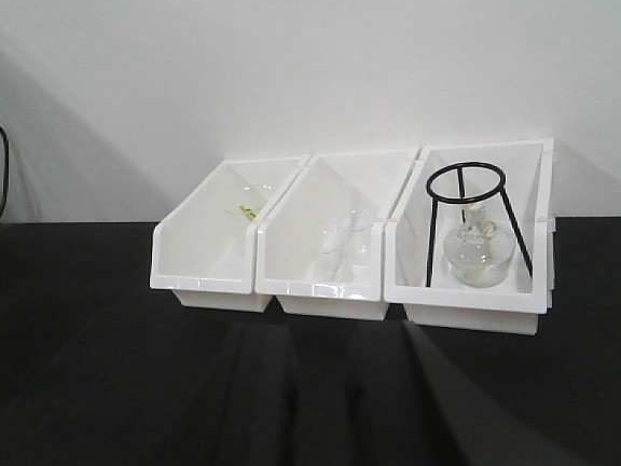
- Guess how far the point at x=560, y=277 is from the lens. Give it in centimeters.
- Somewhere near 60.9 cm.
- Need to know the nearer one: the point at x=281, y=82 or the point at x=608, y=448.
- That's the point at x=608, y=448.
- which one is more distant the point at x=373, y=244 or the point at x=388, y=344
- Farther: the point at x=373, y=244
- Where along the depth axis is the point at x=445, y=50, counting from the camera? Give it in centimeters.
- Around 62.6 cm.
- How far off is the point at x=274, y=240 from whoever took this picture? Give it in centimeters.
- Maybe 65.9 cm.
